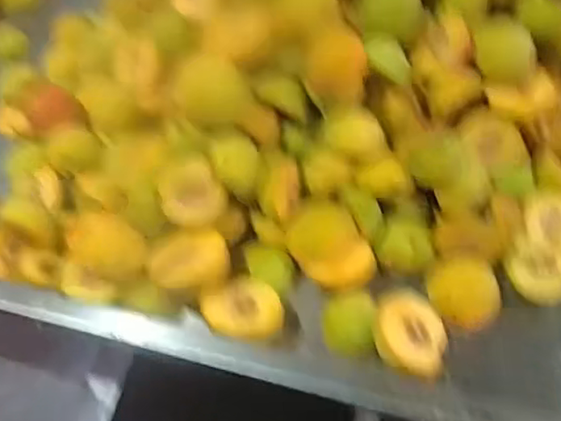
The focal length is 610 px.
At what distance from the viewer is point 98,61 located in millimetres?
688

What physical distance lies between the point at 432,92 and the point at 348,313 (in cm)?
24.1

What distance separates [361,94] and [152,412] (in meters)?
0.44

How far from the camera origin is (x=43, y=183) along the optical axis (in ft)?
2.15

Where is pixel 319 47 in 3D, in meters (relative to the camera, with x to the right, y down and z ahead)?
(0.036, -0.154, 0.573)

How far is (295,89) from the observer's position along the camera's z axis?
60.0 cm

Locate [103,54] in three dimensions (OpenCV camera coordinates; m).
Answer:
(-0.197, -0.174, 0.678)

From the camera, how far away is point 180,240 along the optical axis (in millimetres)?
566

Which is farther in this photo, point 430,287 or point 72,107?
point 72,107

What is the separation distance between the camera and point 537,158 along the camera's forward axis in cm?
63.0

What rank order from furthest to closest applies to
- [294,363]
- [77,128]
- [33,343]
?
1. [33,343]
2. [77,128]
3. [294,363]

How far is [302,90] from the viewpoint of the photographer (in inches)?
23.55

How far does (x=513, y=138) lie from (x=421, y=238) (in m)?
0.14

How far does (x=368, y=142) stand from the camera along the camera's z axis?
58.1 centimetres

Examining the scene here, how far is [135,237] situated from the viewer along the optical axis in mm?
568

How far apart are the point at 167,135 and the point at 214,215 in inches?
4.00

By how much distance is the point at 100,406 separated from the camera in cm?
71.0

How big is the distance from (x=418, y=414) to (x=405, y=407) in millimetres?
11

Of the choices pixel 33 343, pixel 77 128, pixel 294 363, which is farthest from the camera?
pixel 33 343

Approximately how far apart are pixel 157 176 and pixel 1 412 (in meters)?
0.34

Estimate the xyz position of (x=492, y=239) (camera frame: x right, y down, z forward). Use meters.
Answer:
(0.198, 0.027, 0.568)

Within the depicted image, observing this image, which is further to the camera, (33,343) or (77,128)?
(33,343)
